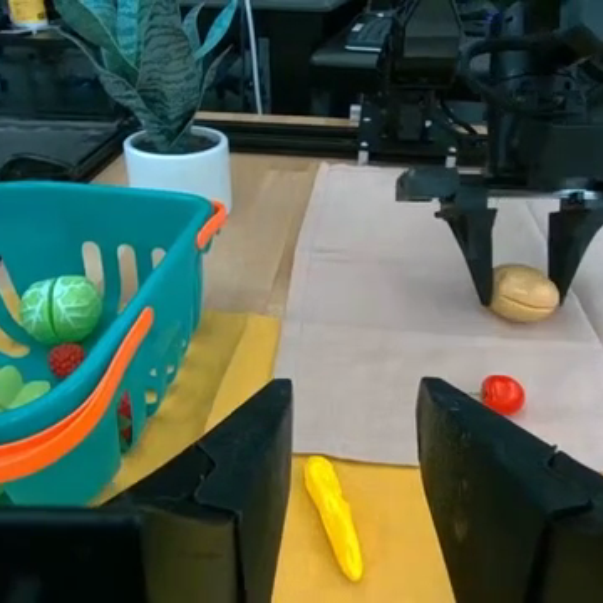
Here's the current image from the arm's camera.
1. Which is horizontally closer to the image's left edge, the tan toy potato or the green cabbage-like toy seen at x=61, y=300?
the green cabbage-like toy
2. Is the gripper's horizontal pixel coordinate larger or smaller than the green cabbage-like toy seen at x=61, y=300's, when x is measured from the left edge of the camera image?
larger
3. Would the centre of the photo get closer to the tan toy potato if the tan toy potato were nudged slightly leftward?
yes
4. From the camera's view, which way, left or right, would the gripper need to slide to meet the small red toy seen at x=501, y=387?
right
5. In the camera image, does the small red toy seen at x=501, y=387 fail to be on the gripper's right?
no
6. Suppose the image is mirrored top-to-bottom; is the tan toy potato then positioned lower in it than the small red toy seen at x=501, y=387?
yes
